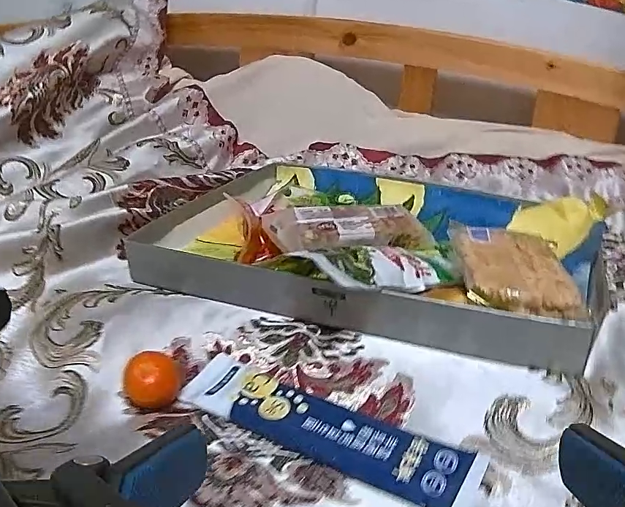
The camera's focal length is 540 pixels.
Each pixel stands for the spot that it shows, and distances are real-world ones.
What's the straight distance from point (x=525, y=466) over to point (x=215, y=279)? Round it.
9 inches
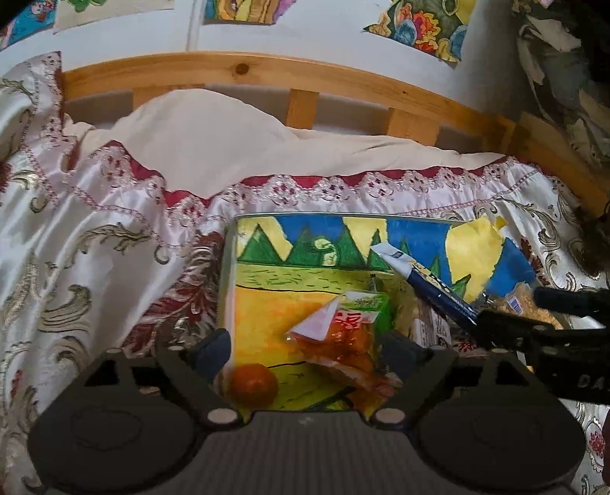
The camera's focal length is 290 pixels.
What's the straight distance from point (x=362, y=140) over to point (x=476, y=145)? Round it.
13 inches
